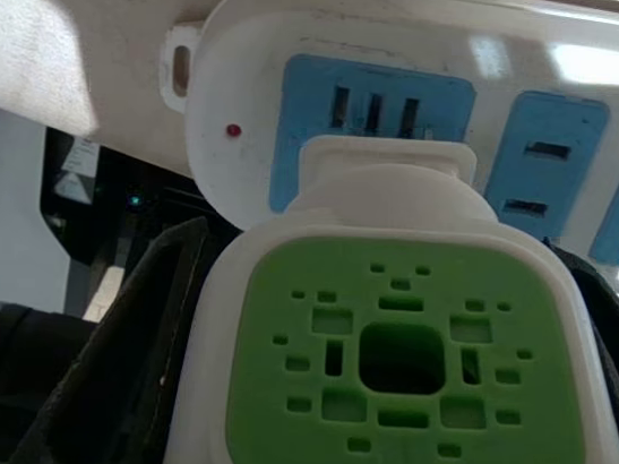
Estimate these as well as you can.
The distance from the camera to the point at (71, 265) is 33.1 in.
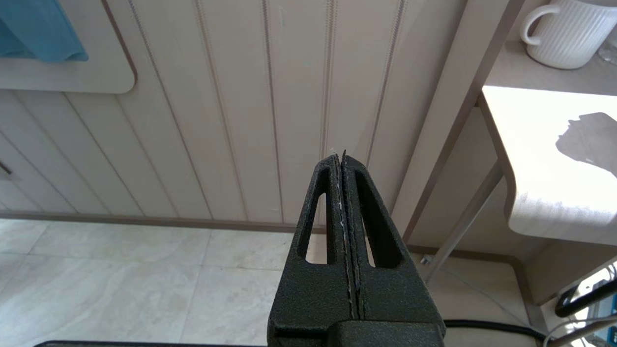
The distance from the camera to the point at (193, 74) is 26.9 in.
